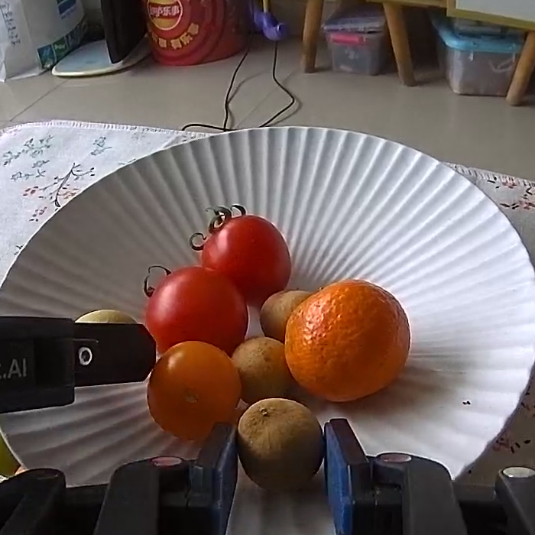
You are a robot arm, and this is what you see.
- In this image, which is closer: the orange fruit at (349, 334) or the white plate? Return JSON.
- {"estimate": "orange fruit"}
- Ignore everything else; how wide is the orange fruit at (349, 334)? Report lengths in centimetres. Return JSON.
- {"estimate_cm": 4}
